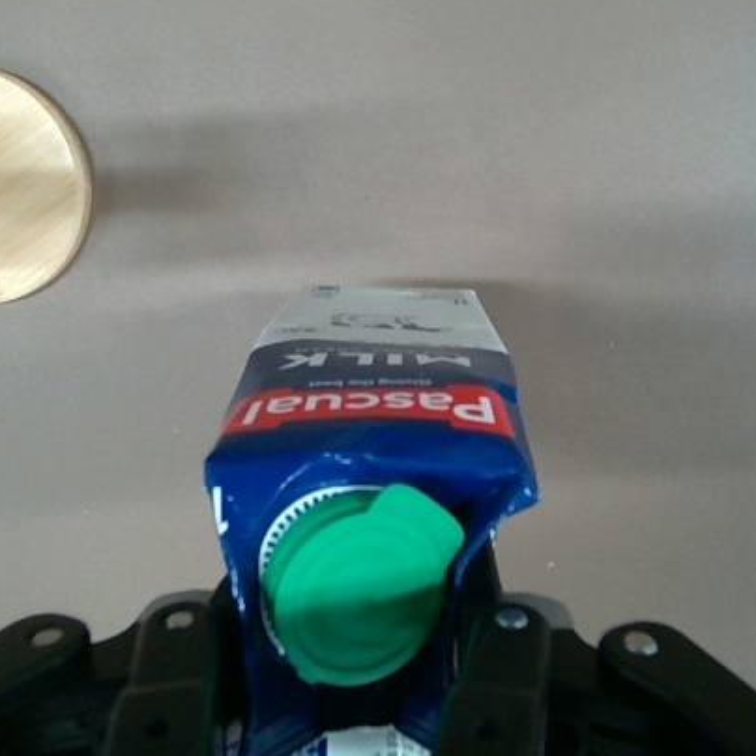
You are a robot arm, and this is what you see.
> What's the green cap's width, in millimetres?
30 mm
